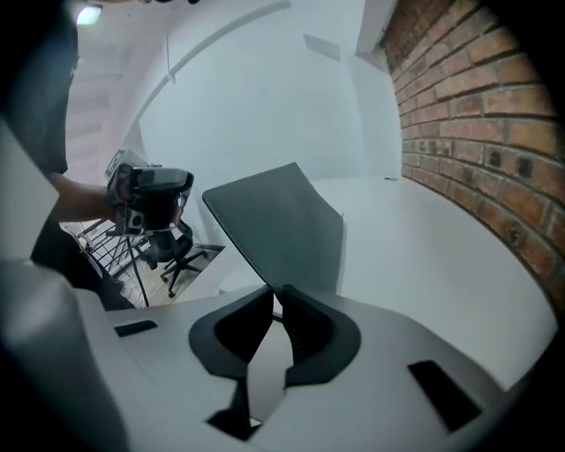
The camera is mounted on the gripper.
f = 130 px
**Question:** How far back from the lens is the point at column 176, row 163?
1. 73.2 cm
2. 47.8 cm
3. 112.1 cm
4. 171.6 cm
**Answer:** 3

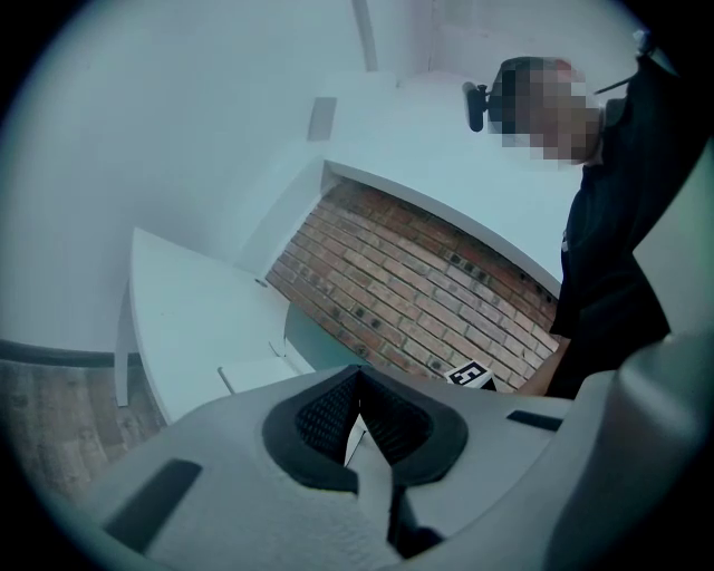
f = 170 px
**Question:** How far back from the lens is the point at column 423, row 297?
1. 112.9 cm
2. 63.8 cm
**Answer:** 2

